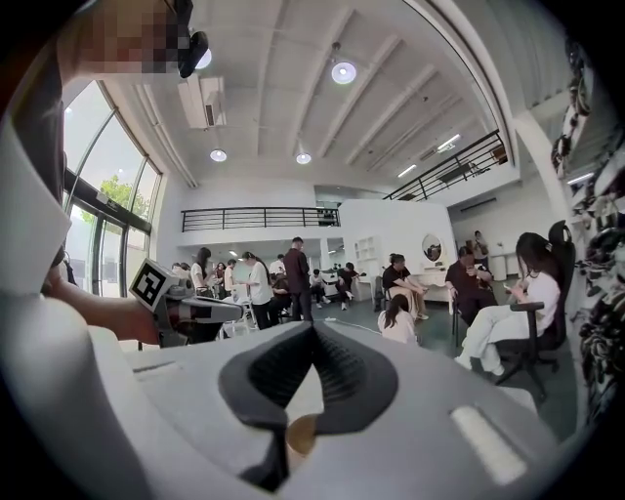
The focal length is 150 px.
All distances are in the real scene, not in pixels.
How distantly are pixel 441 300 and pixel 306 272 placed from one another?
2.878 metres

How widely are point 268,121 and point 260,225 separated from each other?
382.9 cm

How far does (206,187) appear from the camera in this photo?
15.530 ft

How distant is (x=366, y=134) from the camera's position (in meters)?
5.047

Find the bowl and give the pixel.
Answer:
(301, 434)

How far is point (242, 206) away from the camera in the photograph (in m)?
5.049

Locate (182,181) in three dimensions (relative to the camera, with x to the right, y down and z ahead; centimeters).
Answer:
(-487.3, -252.2, 410.0)

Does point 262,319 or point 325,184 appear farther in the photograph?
point 325,184

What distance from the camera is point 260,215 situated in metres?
5.211

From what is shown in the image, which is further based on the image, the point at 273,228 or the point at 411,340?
the point at 273,228

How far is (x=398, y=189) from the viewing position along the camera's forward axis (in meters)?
5.059

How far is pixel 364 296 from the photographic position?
4.298 m

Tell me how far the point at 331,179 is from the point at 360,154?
191.9 centimetres

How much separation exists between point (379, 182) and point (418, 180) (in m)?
3.419

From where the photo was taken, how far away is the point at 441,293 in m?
2.385

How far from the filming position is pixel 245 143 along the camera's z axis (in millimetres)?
4760

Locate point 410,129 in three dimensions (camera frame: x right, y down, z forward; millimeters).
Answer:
(3994, -4895, 4352)

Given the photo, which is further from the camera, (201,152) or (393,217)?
(201,152)
